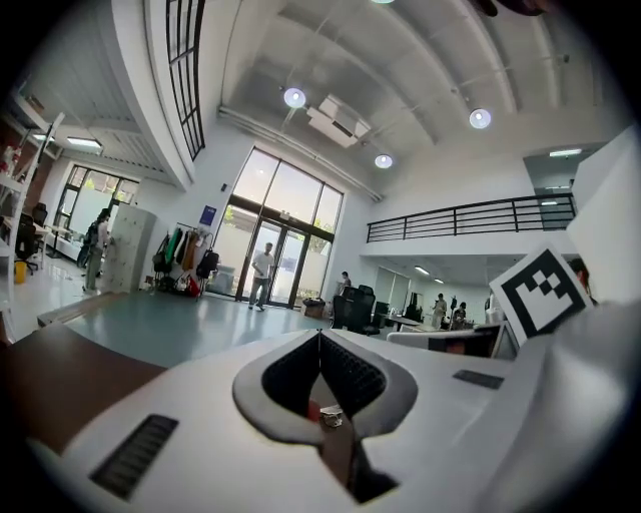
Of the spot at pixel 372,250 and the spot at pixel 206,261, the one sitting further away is the spot at pixel 372,250.
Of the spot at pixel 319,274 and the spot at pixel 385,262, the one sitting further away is the spot at pixel 385,262.
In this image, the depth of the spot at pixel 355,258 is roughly five hundred fifty centimetres.
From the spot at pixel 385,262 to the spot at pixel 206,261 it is six hundred six centimetres.
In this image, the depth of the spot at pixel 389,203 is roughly five hundred eleven centimetres.
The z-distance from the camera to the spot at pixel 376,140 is four hundred twenty-one centimetres.
